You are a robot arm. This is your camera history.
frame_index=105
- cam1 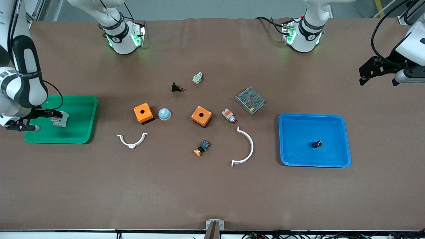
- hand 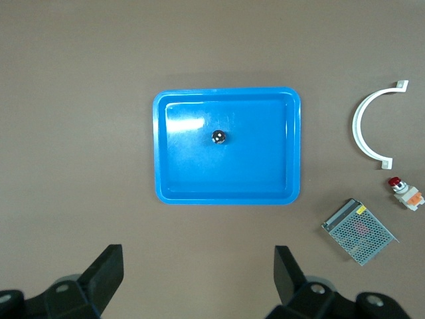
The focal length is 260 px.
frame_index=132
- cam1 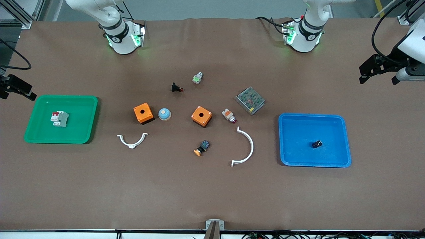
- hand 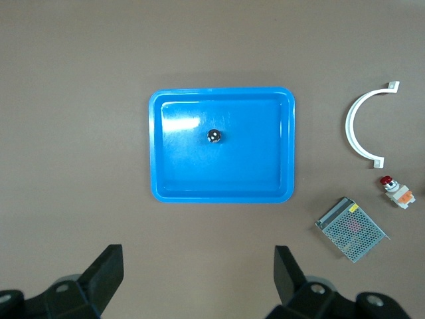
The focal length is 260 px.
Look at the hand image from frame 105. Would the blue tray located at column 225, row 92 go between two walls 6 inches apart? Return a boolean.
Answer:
False
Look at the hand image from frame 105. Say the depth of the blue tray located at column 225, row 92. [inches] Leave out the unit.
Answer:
22.6
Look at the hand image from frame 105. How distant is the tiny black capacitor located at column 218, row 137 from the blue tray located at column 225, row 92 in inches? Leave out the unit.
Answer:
4.0
